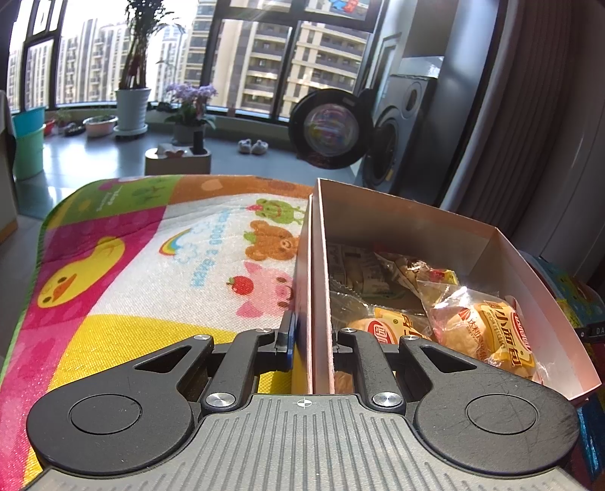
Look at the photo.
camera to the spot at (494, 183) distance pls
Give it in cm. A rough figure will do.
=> 70 cm
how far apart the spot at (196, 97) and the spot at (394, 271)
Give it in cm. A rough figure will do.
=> 214 cm
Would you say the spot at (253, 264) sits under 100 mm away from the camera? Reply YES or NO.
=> NO
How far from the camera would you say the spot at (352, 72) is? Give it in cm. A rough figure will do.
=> 209 cm
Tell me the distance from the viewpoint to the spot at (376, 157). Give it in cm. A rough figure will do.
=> 148 cm
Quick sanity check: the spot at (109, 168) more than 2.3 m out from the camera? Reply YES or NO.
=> NO
